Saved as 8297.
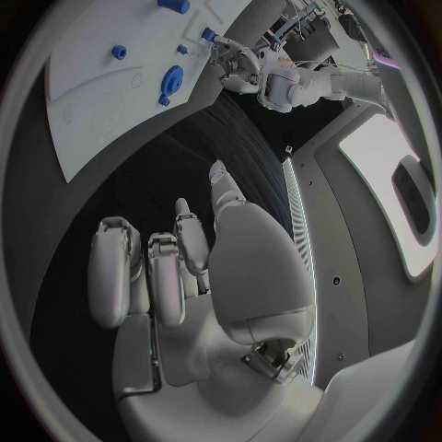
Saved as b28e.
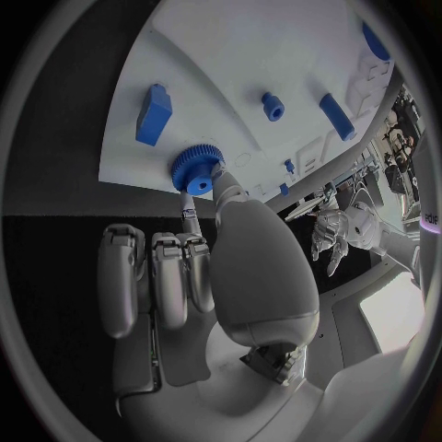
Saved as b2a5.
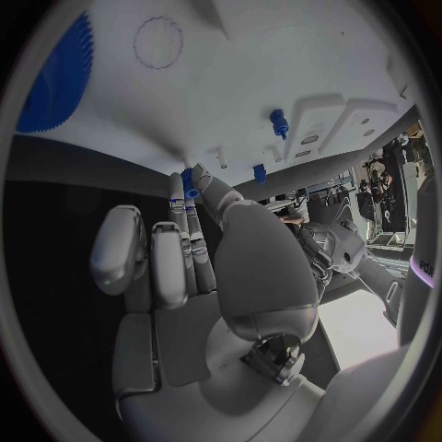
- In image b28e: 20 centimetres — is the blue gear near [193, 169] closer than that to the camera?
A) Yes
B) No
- A) Yes
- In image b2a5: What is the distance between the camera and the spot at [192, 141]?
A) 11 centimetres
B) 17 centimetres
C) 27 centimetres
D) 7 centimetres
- A) 11 centimetres
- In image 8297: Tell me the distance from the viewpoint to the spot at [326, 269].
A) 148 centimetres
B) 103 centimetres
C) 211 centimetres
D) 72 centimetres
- B) 103 centimetres
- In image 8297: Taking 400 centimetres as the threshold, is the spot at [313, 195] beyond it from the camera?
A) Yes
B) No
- B) No
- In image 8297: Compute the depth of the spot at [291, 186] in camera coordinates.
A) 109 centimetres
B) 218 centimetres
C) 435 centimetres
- B) 218 centimetres
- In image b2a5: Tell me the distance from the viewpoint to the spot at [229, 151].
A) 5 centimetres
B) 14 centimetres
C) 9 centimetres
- B) 14 centimetres
